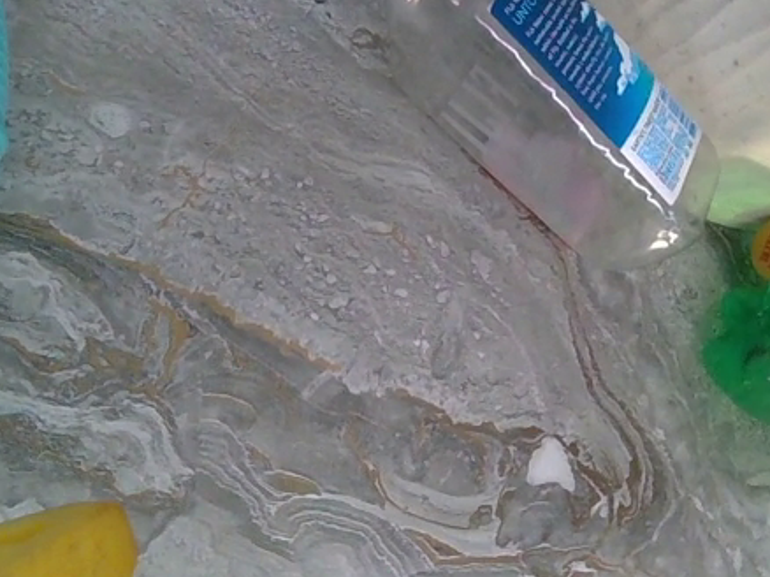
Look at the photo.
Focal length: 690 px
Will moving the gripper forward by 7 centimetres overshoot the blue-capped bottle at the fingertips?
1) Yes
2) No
2
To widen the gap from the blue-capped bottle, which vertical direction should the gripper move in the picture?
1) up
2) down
2
